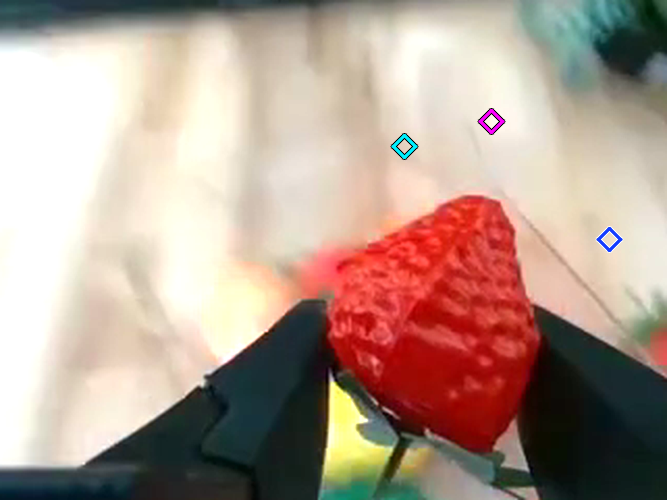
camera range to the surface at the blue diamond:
39 centimetres.
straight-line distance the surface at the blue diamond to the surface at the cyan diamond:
15 centimetres.
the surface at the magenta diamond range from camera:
46 centimetres.
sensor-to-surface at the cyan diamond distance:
46 centimetres.
